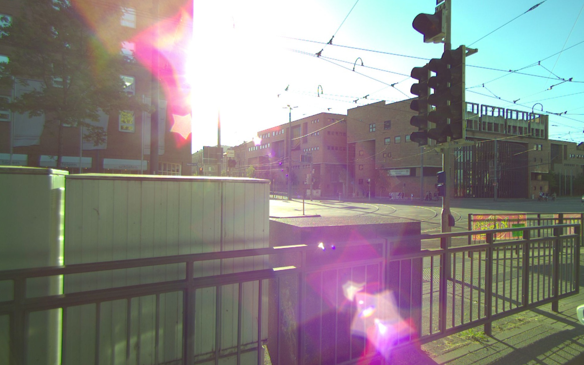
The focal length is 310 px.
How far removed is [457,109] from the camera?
4491 mm

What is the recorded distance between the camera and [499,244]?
288 inches

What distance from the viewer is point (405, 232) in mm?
11153

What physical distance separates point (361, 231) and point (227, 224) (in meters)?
5.47

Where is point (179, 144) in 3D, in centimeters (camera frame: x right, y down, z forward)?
(-993, -318, 2726)

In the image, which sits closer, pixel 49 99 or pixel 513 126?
pixel 49 99

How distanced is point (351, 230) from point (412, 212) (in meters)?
10.1

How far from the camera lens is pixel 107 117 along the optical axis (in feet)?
81.1

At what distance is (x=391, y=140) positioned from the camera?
221 ft

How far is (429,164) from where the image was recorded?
209ft

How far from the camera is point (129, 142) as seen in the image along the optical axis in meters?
25.4

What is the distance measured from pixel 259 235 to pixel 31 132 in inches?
693

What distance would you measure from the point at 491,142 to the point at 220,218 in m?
60.0

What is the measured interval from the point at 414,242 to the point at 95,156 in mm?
24597

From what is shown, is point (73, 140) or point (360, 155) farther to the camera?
point (360, 155)

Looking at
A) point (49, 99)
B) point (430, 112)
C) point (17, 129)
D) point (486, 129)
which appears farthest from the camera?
point (486, 129)

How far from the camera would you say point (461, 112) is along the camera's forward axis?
15.0ft

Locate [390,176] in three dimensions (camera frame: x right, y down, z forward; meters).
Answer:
(21.64, -1.28, 67.51)

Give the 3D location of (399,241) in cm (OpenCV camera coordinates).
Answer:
(317, 167, 907)

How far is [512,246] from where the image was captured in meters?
7.52

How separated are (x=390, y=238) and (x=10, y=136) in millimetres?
21916

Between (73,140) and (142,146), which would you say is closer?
(142,146)

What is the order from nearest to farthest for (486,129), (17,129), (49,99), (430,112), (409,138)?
(430,112)
(409,138)
(49,99)
(17,129)
(486,129)
